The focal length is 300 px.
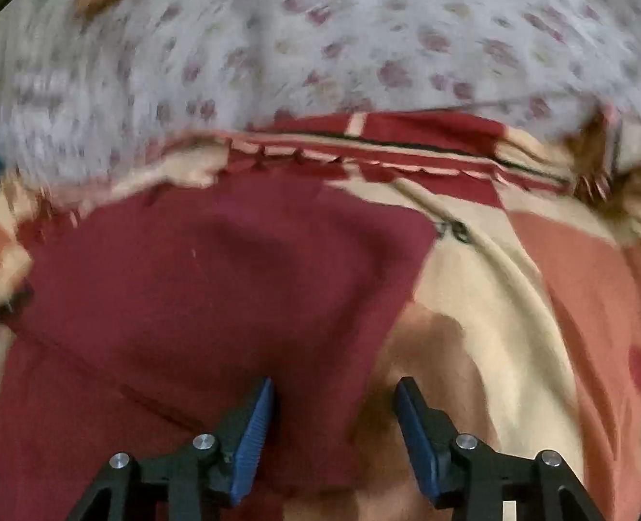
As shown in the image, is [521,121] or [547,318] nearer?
[547,318]

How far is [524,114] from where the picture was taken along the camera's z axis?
0.214 m

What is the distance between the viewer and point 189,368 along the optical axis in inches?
4.87

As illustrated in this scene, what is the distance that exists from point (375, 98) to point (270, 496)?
0.301 m

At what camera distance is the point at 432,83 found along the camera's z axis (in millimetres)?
229

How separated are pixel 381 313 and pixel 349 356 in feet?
0.081

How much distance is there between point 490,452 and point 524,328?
0.090 meters

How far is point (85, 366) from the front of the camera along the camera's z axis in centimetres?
12.9

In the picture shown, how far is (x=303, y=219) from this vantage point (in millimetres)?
175

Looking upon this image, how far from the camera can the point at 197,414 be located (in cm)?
10.9

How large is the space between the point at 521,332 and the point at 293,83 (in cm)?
28.0

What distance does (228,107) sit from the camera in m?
0.278

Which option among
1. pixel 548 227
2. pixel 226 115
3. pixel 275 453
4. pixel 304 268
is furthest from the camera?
pixel 226 115

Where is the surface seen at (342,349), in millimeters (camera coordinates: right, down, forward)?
(9, 36, 116)

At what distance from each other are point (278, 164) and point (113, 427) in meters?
0.240

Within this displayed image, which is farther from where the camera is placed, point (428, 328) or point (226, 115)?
point (226, 115)

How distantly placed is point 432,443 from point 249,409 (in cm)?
6.0

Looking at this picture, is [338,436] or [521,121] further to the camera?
[521,121]

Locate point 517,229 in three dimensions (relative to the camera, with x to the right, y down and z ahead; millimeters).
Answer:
(138, -27, 176)

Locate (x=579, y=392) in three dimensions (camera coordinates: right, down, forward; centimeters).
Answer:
(12.3, 5.6, 8.9)

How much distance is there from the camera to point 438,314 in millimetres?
141

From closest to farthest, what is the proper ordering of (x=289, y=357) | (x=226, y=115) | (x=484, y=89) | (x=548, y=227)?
(x=289, y=357), (x=548, y=227), (x=484, y=89), (x=226, y=115)

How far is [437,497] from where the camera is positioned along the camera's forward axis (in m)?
0.053
